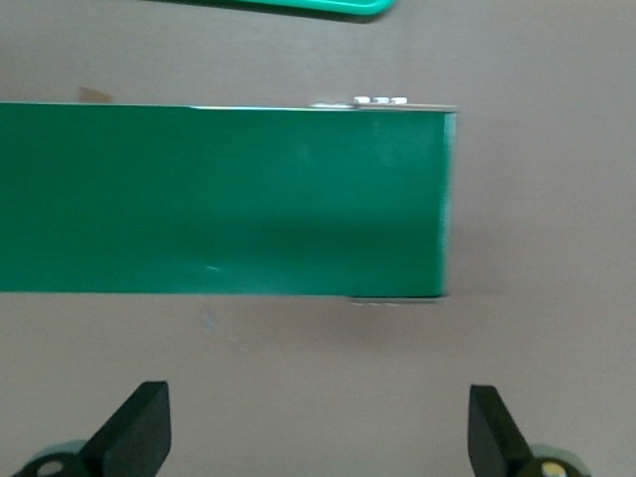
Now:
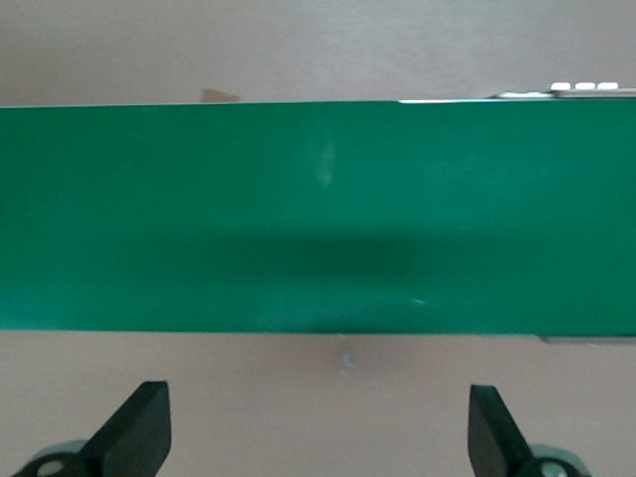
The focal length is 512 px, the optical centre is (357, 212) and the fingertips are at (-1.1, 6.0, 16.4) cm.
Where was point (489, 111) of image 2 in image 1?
[305, 118]
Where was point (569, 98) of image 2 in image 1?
[366, 109]
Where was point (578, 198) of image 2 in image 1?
[376, 189]
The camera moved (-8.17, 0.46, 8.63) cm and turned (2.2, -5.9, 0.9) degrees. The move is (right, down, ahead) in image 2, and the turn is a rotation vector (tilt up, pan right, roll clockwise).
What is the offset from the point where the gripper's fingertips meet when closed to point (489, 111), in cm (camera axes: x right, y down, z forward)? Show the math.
Match in image 1: (305, 118)
Lens distortion: small
Without the rotation = (305, 118) rotated by (-2.2, 5.9, -0.9) degrees = (357, 139)
Disparity in x = 357 − 489 = -132 px
Pixels from centre = 357 − 357 = 0 px
Depth = (focal length × move right − pixels from centre × move ahead) ÷ disparity = (512 × (-8.17) − 0 × 8.63) ÷ (-132) = (-4183.04 − 0) ÷ (-132) = -4183.04 ÷ (-132) = 31.7 cm
Right of the camera = (x − centre x) × depth ÷ focal length = (489 − 357) × 31.7 ÷ 512 = 8.2 cm
Down from the camera = (y − centre y) × depth ÷ focal length = (111 − 212) × 31.7 ÷ 512 = -6.3 cm
From the fingertips = (right, down, depth) − fingertips = (8.2, -6.3, 31.7) − (-1.1, 6.0, 16.4) = (9.3, -12.3, 15.3) cm
If I closed now, would that point be between the fingertips? no
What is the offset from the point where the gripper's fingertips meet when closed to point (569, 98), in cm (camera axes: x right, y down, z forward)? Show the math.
Match in image 1: (366, 109)
Lens distortion: small
Without the rotation = (366, 109) rotated by (-2.2, 5.9, -0.9) degrees = (417, 128)
Disparity in x = 417 − 569 = -152 px
Pixels from centre = 417 − 357 = 60 px
Depth = (focal length × move right − pixels from centre × move ahead) ÷ disparity = (512 × (-8.17) − 60 × 8.63) ÷ (-152) = (-4183.04 − 517.8) ÷ (-152) = -4700.84 ÷ (-152) = 30.9 cm
Right of the camera ≈ 12.9 cm
Down from the camera ≈ -7.0 cm
From the fingertips = (right, down, depth) − fingertips = (12.9, -7.0, 30.9) − (-1.1, 6.0, 16.4) = (14.0, -13.0, 14.5) cm
If I closed now, would that point be between the fingertips? no
